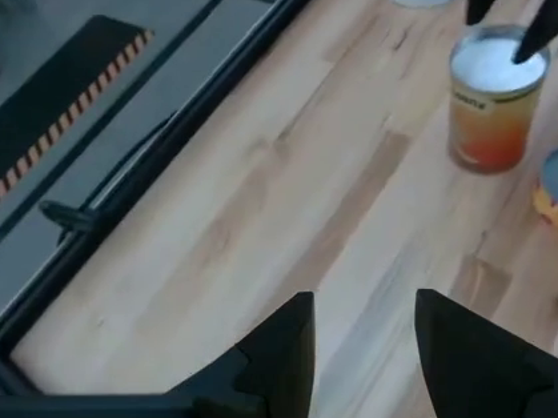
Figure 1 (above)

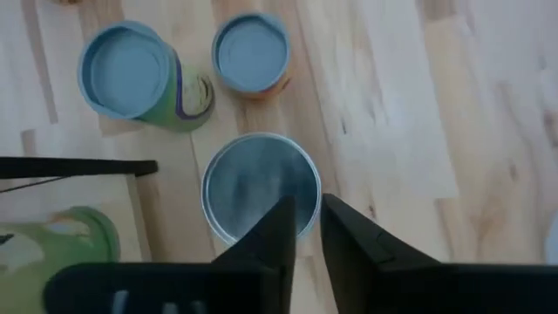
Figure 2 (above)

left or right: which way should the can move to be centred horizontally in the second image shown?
right

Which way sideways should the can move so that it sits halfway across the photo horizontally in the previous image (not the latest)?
left

